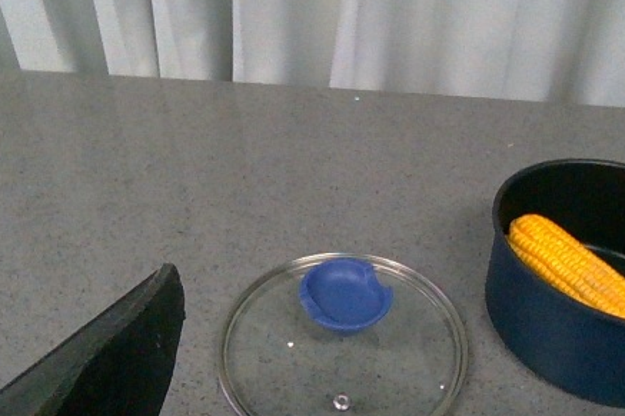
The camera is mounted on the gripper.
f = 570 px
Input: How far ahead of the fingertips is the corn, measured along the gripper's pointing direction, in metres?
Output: 0.235 m
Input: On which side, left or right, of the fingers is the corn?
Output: right
